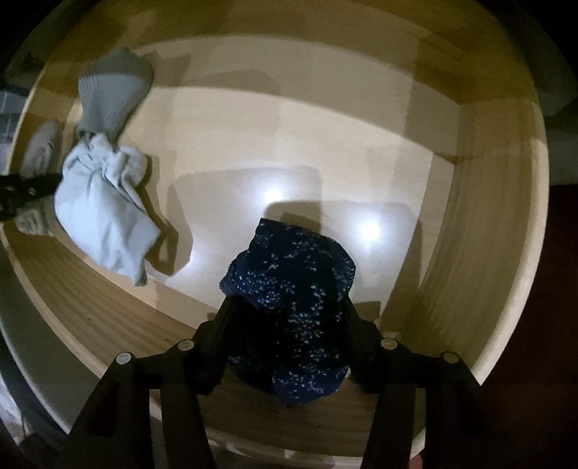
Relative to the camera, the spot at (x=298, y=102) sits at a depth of 6 inches.
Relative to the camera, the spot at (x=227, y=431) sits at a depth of 4 inches.
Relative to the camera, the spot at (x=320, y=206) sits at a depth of 6 inches.
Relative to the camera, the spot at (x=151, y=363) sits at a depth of 3 inches.
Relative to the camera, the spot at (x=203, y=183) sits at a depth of 6 inches.
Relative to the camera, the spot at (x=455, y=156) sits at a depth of 5 inches.
